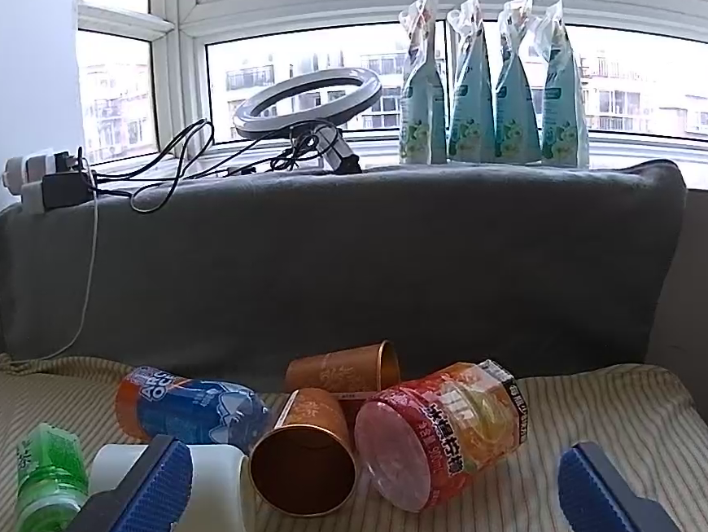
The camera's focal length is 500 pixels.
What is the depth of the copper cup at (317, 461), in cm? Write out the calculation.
Real size: about 6.7 cm
Edges: (271, 428), (353, 487)
Apparent size = sqrt((353 - 271)^2 + (487 - 428)^2) = 101 px
Depth = focal length * real size / apparent size = 500 * 6.7 / 101 = 33.2 cm
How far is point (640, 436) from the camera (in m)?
0.352
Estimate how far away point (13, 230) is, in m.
0.525
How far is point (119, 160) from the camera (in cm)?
104.3
